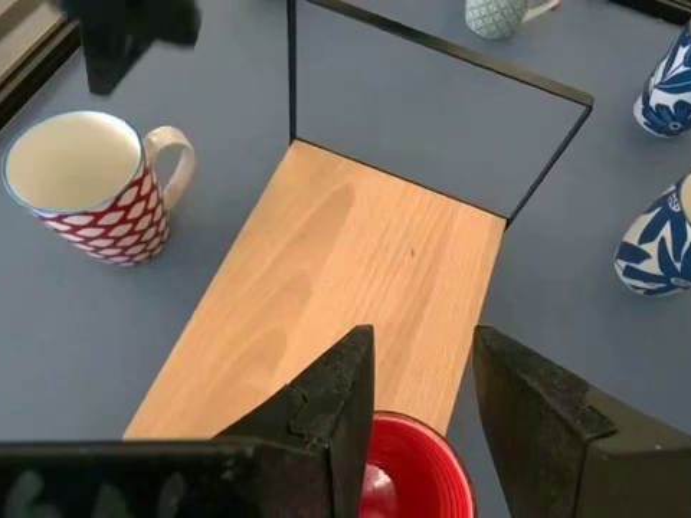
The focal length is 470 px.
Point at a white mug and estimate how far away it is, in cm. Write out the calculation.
Pixel: (79, 174)
Edges: (68, 241), (118, 118)
Span in the image = sqrt((118 - 68)**2 + (241 - 118)**2) = 133 px
Actual span ~ 9.0 cm
Distance from the camera = focal length * actual span / span in the image = 470 * 9.0 / 133 = 31.8 cm
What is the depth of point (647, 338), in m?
0.42
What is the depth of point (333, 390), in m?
0.07
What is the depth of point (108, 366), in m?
0.35
